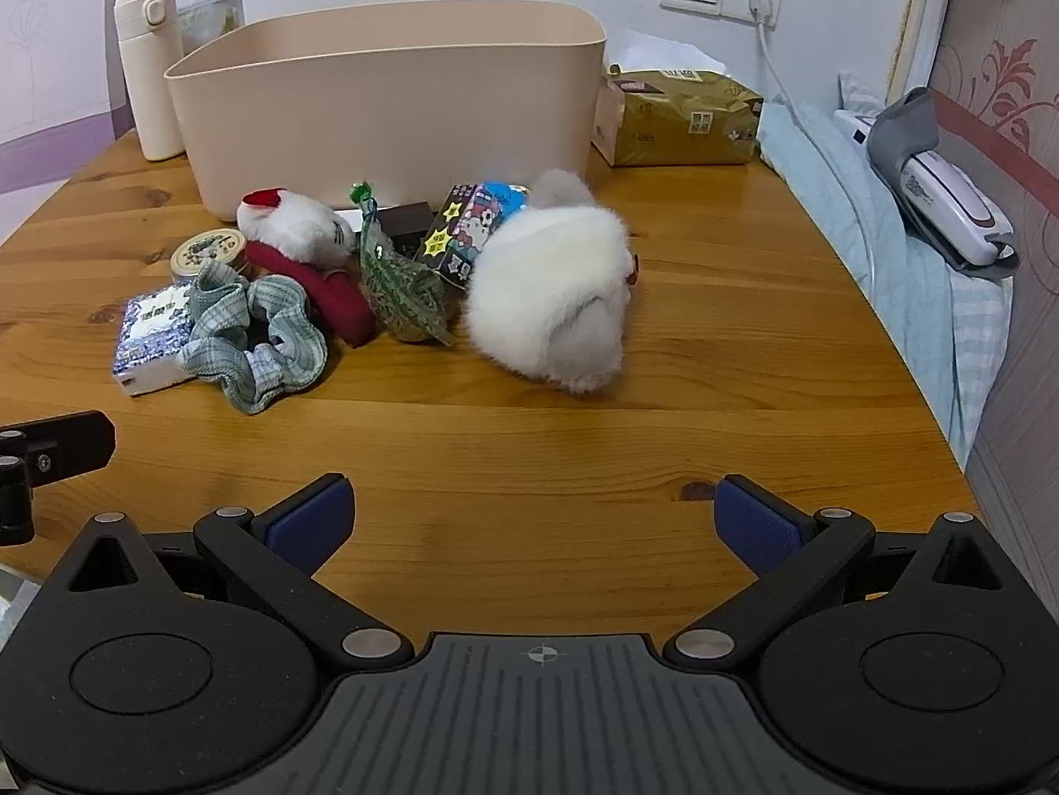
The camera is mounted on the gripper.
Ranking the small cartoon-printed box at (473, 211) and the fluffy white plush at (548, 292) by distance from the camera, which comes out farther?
the small cartoon-printed box
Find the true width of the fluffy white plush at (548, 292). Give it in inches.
approx. 3 inches
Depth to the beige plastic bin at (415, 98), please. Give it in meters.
approx. 0.29 meters
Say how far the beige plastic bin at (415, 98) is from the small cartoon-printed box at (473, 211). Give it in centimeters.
approx. 8 centimeters
